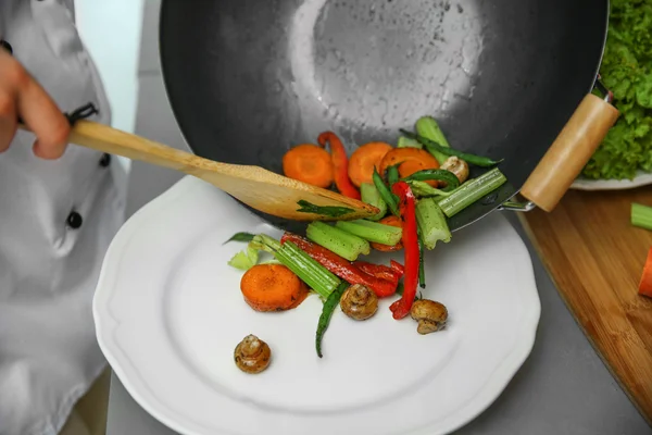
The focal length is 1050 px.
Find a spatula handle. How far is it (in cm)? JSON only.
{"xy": [134, 146], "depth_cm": 61.7}
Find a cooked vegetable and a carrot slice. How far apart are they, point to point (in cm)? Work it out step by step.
Cooked vegetable: at (409, 250), depth ≈ 72.8 cm
Carrot slice: at (272, 288), depth ≈ 72.3 cm
Offset across the image ≈ 9.8 cm
Depth offset = 72.8 - 72.3 = 0.5 cm
Total distance = √(offset across the image² + depth offset²) = √(9.8² + 0.5²) = 9.8 cm
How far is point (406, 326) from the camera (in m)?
0.716
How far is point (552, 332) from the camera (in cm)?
74.4
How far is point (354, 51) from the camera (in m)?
0.812
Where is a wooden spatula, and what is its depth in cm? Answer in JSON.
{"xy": [224, 175], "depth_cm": 68.0}
